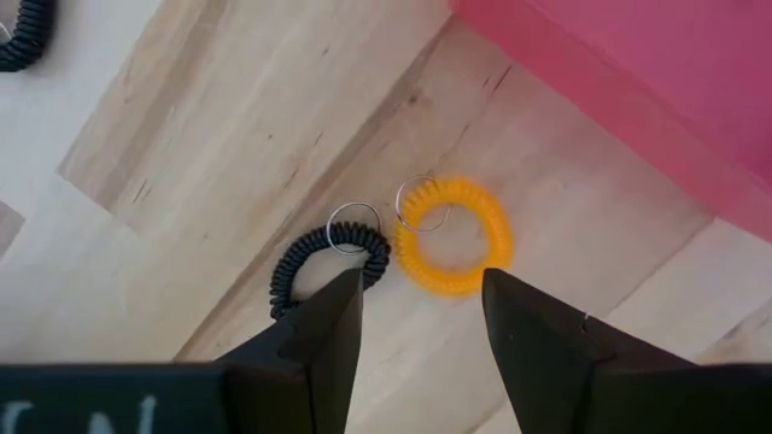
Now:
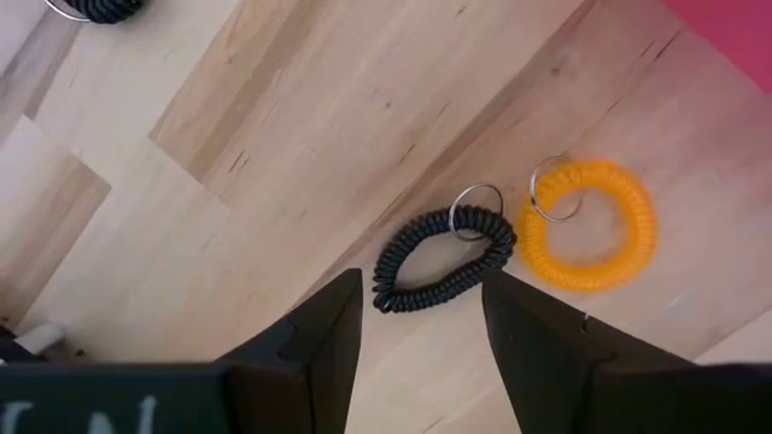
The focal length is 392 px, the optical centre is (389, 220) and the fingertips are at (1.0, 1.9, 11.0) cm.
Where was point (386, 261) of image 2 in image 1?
[279, 275]
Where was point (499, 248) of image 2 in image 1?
[377, 259]
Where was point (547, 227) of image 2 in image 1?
[416, 238]
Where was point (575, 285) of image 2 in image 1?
[452, 289]
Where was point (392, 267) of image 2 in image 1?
[284, 281]
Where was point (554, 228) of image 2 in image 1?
[422, 239]
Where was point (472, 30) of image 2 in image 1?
[337, 68]
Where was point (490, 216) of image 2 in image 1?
[364, 231]
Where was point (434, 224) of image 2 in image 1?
[317, 241]
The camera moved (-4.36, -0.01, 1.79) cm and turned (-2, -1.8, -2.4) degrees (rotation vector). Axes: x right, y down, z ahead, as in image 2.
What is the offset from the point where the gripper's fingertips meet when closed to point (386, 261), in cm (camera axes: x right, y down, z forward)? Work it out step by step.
Same point in image 1: (279, 275)
Lens distortion: small
Corrected for the turn = (279, 275) rotated by (2, 1.8, 2.4) degrees = (291, 256)
Disparity in x = 291 - 386 = -95 px
Pixels from centre = 291 - 389 = -98 px
Depth = (focal length * move right - pixels from centre * move ahead) / disparity = (392 * (-4.36) - (-98) * 1.79) / (-95) = (-1709.12 - (-175.42)) / (-95) = -1533.7 / (-95) = 16.1 cm
Right of the camera = (x - centre x) * depth / focal length = (386 - 389) * 16.1 / 392 = -0.1 cm
Down from the camera = (y - centre y) * depth / focal length = (261 - 220) * 16.1 / 392 = 1.7 cm
Offset = (right, down, depth) - fingertips = (-0.1, 1.7, 16.1) - (1.0, 1.9, 11.0) = (-1.1, -0.2, 5.1) cm
Is that point where the fingertips would close? no
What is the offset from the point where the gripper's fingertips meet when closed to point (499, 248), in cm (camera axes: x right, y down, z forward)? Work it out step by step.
Same point in image 1: (377, 259)
Lens distortion: small
Corrected for the turn = (377, 259) rotated by (2, 1.8, 2.4) degrees = (388, 245)
Disparity in x = 388 - 499 = -111 px
Pixels from centre = 388 - 389 = -1 px
Depth = (focal length * move right - pixels from centre * move ahead) / disparity = (392 * (-4.36) - (-1) * 1.79) / (-111) = (-1709.12 - (-1.79)) / (-111) = -1707.33 / (-111) = 15.4 cm
Right of the camera = (x - centre x) * depth / focal length = (499 - 389) * 15.4 / 392 = 4.3 cm
Down from the camera = (y - centre y) * depth / focal length = (248 - 220) * 15.4 / 392 = 1.1 cm
Offset = (right, down, depth) - fingertips = (4.3, 1.1, 15.4) - (1.0, 1.9, 11.0) = (3.3, -0.8, 4.4) cm
Is that point where the fingertips would close? no
